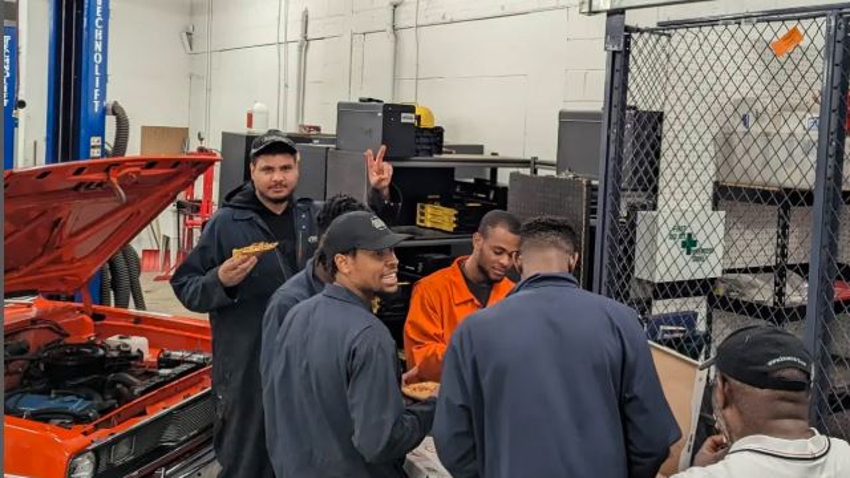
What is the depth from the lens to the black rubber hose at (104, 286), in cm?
692.6
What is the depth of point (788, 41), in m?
3.25
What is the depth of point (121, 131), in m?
6.27
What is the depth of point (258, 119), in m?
9.54
